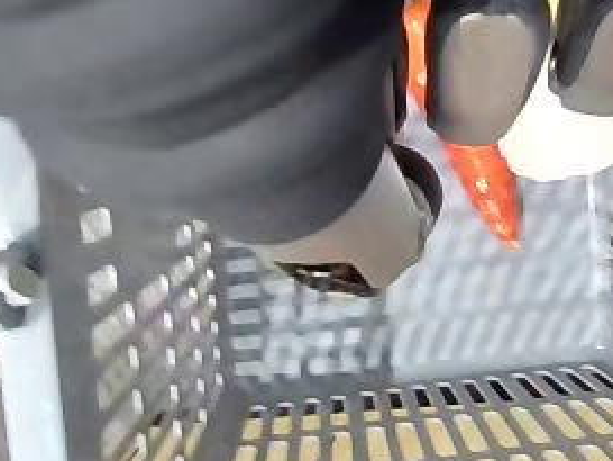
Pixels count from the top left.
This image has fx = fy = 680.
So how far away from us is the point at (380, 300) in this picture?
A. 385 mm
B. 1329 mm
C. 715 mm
A
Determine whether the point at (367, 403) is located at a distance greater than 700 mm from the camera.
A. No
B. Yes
A
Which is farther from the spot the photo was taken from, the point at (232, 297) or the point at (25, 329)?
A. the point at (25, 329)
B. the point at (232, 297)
B
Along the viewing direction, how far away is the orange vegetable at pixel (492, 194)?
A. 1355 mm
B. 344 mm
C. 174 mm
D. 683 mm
B
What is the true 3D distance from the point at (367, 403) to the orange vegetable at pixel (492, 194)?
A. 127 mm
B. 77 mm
A
